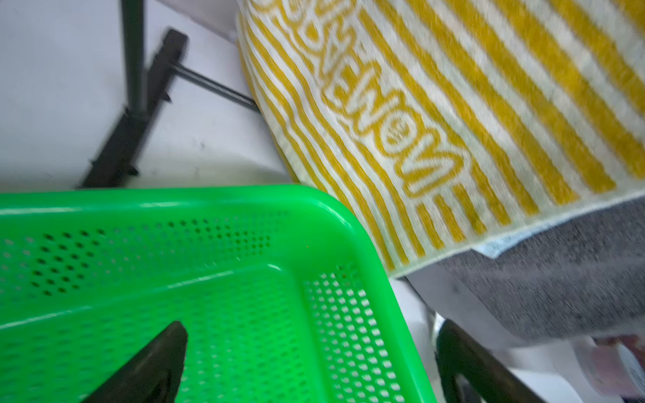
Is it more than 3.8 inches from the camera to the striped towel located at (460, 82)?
Yes.
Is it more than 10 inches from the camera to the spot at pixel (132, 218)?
No.
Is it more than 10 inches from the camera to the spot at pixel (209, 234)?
No.
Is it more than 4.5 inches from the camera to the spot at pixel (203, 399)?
Yes.
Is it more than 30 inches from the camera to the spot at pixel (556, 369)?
No.
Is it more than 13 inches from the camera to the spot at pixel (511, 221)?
No.
